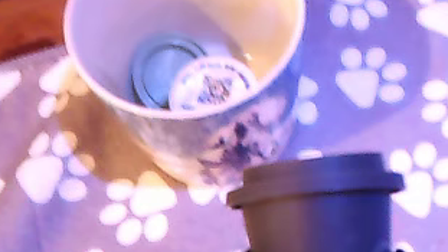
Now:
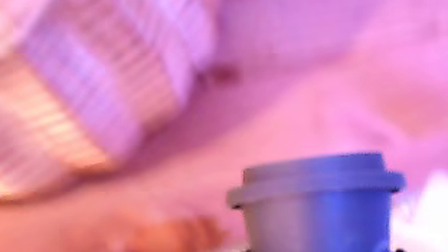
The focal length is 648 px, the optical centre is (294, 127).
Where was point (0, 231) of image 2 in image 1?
out of view
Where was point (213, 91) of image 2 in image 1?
out of view
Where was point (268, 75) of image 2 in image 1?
out of view
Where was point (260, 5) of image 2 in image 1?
out of view
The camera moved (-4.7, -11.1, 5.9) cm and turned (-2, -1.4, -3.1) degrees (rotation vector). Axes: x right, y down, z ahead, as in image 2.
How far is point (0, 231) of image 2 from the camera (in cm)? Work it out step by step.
Same point in image 1: out of view, so can't triangulate
Depth: about 26.4 cm
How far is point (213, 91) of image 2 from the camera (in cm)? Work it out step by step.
Same point in image 1: out of view, so can't triangulate
Depth: about 28.8 cm
